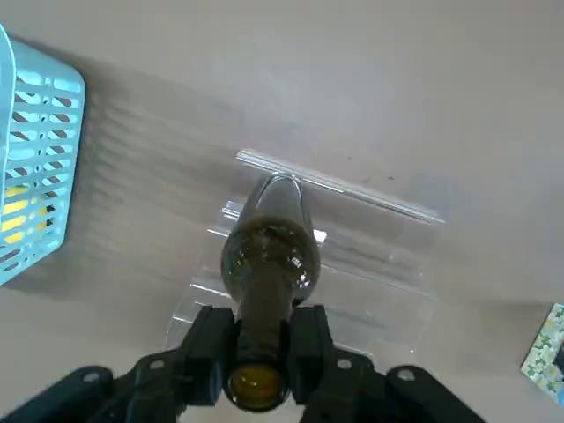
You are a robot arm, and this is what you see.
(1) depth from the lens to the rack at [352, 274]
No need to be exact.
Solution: 19 in
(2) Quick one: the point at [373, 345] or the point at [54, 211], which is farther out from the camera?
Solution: the point at [373, 345]
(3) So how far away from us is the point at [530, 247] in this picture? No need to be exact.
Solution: 19 in
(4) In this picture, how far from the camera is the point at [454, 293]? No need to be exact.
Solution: 20 in
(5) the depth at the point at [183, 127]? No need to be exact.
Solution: 18 in
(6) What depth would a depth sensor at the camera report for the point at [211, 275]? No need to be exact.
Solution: 20 in
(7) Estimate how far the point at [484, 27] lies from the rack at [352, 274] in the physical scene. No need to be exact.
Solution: 14 in
